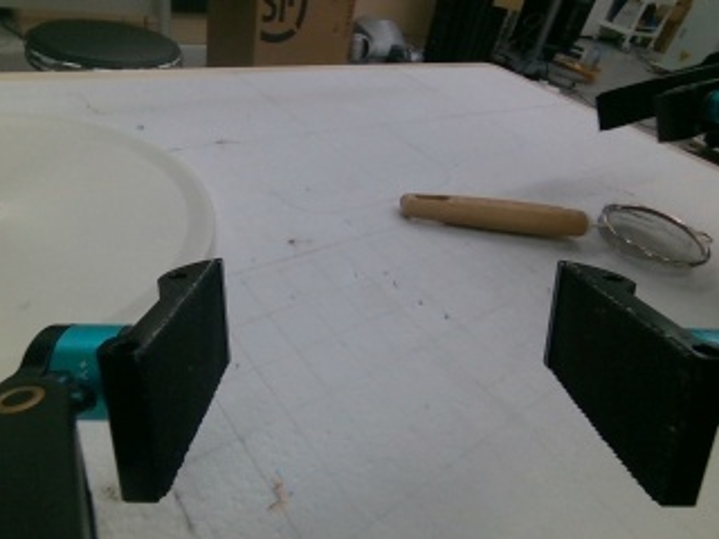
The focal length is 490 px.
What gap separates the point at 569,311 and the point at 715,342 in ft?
0.100

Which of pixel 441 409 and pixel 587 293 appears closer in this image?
pixel 587 293

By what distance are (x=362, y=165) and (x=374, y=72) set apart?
0.234m

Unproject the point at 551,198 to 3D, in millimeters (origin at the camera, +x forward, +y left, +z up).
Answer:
(378, -147, 54)

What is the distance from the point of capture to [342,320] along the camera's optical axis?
0.736 ft

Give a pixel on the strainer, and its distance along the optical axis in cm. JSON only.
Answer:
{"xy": [560, 223], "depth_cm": 31.5}

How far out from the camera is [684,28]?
12.533ft

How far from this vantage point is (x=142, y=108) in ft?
1.156

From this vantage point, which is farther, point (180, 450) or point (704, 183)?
point (704, 183)

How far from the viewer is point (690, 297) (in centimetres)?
30.7

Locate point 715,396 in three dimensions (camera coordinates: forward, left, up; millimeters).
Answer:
(69, -49, -18)

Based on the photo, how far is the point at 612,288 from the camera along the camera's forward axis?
90 millimetres

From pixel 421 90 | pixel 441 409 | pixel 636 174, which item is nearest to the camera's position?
pixel 441 409

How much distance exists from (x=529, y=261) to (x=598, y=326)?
0.217 metres

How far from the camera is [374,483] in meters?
0.165

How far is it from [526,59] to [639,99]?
354.9cm

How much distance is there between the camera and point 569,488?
0.593ft

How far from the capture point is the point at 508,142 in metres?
0.456
